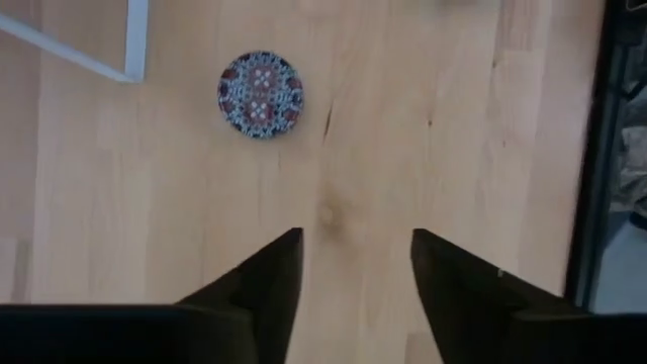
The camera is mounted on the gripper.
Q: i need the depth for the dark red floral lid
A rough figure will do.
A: Approx. 24 cm.
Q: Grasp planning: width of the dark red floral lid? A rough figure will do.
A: Approx. 6 cm.
